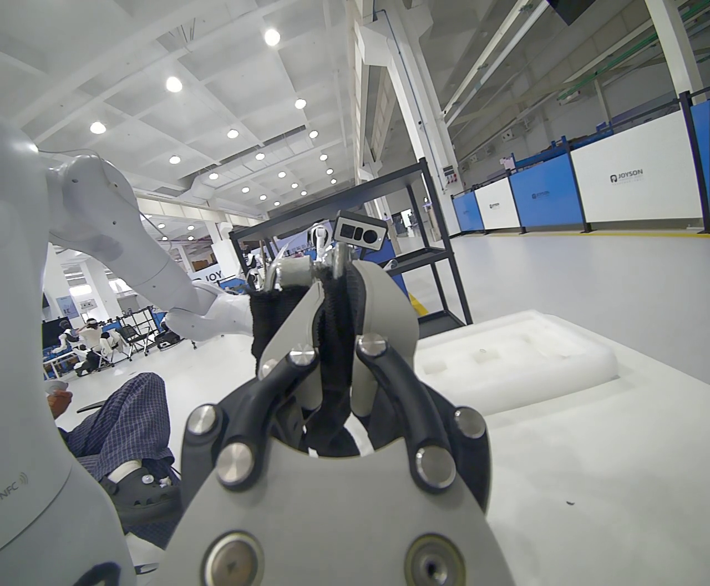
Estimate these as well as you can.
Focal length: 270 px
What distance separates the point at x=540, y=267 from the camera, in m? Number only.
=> 2.78
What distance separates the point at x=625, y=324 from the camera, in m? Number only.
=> 1.41
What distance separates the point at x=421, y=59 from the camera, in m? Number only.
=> 3.50
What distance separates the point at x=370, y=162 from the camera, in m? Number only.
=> 6.22
